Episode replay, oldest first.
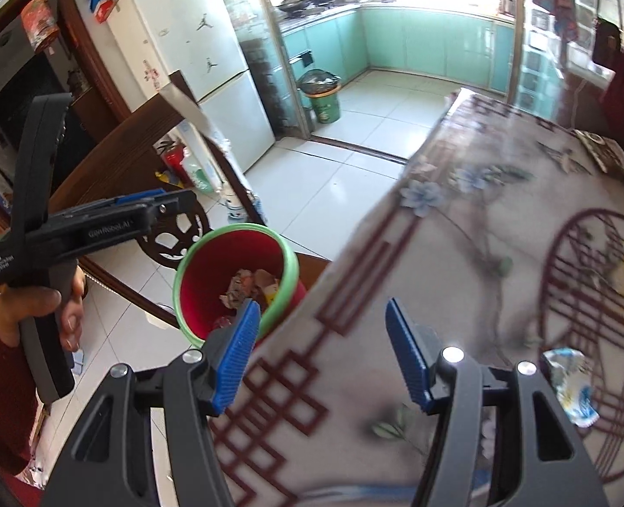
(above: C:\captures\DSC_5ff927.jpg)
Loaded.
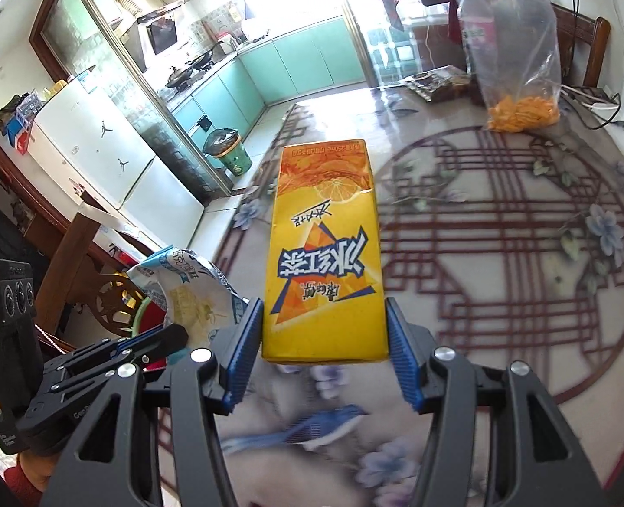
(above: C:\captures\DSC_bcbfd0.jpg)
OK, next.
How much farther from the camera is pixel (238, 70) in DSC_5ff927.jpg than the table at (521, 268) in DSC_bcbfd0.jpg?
1.054 metres.
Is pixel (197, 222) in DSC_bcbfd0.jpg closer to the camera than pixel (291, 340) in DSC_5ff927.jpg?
No.
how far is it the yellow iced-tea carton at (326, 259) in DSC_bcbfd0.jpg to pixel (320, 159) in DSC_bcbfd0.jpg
Approx. 0.066 metres.
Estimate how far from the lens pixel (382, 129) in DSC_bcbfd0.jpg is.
Approx. 0.445 metres.
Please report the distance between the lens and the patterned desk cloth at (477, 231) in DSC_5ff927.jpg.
Approx. 0.289 metres.
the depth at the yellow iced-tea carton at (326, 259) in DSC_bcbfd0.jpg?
Approx. 0.124 metres.
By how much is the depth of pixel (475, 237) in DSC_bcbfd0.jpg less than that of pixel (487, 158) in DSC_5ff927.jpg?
0.072 metres.
